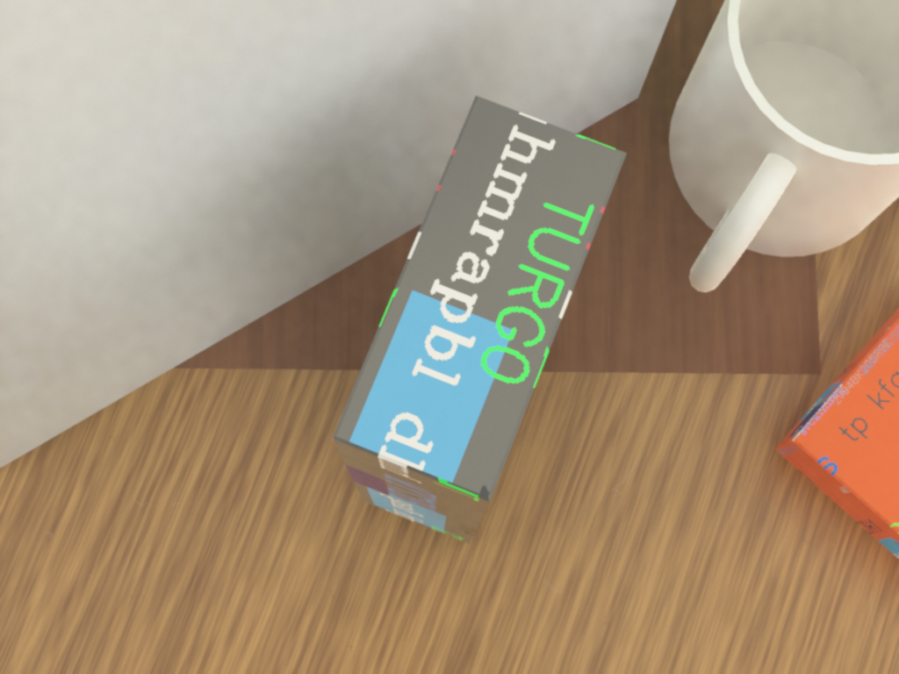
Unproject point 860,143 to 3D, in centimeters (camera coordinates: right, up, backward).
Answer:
(14.9, 7.0, -52.4)

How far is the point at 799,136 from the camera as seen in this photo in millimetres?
417

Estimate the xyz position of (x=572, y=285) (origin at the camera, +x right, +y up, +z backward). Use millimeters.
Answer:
(29, 12, -341)

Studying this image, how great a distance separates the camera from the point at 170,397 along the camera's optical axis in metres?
0.507

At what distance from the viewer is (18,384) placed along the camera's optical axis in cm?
42.8

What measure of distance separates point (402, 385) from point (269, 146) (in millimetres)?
75

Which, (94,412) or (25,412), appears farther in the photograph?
(94,412)

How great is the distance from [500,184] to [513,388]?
0.162ft

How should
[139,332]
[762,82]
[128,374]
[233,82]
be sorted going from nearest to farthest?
[233,82], [139,332], [128,374], [762,82]

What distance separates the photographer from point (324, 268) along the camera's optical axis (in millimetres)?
501

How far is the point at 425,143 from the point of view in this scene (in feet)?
1.433

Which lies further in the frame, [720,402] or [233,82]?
[720,402]

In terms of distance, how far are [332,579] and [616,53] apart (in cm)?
20.0

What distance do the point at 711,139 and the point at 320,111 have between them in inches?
6.18

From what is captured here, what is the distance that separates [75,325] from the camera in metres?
0.407

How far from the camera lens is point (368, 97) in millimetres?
374

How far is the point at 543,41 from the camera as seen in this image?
0.412 meters
